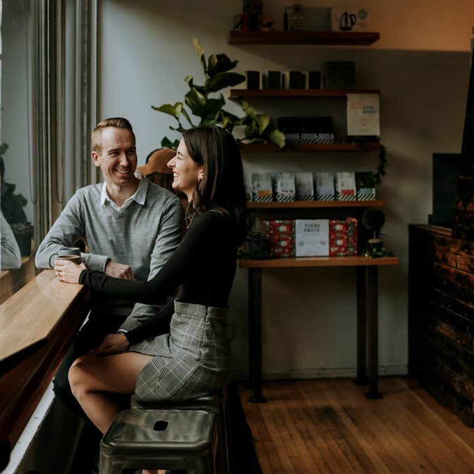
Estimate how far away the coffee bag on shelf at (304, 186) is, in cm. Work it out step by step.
Edge pixels: (304, 172), (305, 200)
Actual size: about 19.5 cm
Size in the image = sqrt((305 - 304)^2 + (200 - 172)^2) = 28 px
Focal length: about 630 px
Depth = focal length * actual size / size in the image = 630 * 19.5 / 28 = 438.8 cm
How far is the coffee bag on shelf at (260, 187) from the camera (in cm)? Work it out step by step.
Edge pixels: (262, 173), (262, 202)
Actual size: about 19.5 cm
Size in the image = 202 - 173 = 29 px
Depth = focal length * actual size / size in the image = 630 * 19.5 / 29 = 423.6 cm
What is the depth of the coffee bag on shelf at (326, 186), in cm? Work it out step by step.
Edge pixels: (325, 172), (325, 200)
Actual size: about 19.7 cm
Size in the image = 200 - 172 = 28 px
Depth = focal length * actual size / size in the image = 630 * 19.7 / 28 = 443.2 cm
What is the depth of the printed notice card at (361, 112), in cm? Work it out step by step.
Edge pixels: (363, 92), (363, 136)
Actual size: about 29.6 cm
Size in the image = 136 - 92 = 44 px
Depth = focal length * actual size / size in the image = 630 * 29.6 / 44 = 423.8 cm
